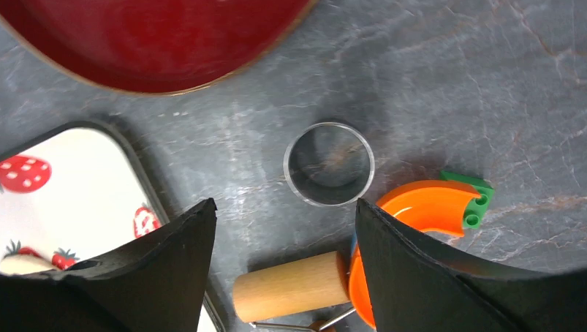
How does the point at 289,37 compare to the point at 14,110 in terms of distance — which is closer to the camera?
the point at 289,37

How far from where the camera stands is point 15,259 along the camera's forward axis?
13.15 inches

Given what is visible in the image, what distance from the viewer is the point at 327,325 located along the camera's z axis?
0.28 metres

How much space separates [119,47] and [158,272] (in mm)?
227

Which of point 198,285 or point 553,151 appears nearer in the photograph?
point 198,285

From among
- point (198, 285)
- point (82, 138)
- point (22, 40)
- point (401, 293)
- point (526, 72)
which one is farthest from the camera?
point (82, 138)

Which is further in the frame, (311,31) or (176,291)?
(311,31)

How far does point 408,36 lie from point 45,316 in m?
0.23

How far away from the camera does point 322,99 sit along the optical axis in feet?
0.77

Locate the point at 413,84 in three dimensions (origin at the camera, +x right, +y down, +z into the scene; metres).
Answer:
(0.083, -0.057, 0.221)

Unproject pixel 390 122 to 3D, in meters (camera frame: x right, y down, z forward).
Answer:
(0.071, -0.032, 0.231)

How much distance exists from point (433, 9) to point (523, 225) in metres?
0.17

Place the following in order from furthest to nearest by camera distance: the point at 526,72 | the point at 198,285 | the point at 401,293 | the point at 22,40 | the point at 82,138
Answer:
1. the point at 82,138
2. the point at 22,40
3. the point at 526,72
4. the point at 198,285
5. the point at 401,293

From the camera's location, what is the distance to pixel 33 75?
10.58 inches

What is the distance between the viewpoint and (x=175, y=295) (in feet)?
0.30

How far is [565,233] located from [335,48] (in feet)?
0.71

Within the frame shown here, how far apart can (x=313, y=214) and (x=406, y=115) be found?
106mm

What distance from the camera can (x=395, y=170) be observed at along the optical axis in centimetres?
24.1

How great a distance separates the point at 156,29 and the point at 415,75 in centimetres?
19.3

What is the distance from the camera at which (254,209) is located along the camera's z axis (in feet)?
0.89

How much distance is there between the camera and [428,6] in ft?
0.68

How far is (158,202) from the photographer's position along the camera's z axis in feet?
0.88

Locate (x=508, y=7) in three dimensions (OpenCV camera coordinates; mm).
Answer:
(134, -99, 199)
